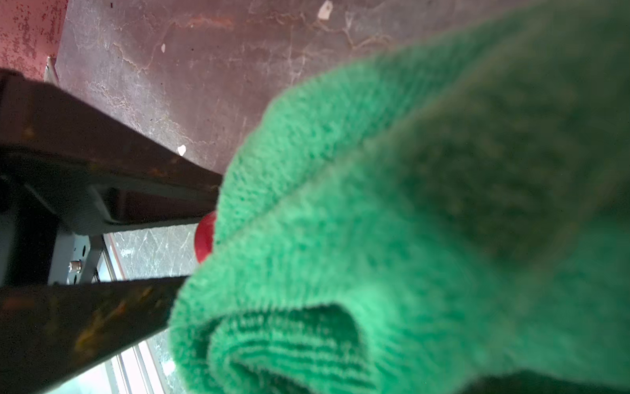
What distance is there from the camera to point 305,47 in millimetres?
116

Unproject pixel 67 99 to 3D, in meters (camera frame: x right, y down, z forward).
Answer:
(-0.069, -0.025, 0.072)

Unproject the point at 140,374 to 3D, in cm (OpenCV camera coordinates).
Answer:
(-12.6, 11.9, 19.2)

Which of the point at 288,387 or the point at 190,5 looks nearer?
the point at 288,387

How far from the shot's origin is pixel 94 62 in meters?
0.29

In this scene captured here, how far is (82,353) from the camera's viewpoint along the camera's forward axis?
6.7 centimetres

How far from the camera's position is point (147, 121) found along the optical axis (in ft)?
0.67

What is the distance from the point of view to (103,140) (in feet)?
0.24

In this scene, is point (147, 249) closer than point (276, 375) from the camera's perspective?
No

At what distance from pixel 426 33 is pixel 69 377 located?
0.444 feet

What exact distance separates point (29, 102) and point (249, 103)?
83 millimetres

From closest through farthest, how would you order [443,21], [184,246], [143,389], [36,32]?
[443,21], [184,246], [143,389], [36,32]

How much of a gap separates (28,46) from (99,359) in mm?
622

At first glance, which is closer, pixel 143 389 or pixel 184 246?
pixel 184 246

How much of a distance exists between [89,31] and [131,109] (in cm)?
19.0

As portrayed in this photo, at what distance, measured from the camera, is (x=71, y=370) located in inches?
2.58

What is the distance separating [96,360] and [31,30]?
617mm

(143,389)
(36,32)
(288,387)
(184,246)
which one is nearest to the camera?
(288,387)

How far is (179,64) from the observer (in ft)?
0.59

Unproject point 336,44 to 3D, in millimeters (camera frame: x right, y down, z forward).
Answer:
(8, -58, 107)

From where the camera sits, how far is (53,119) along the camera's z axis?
6.9 cm

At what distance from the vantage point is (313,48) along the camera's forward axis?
113 mm

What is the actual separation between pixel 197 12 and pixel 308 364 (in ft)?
0.65
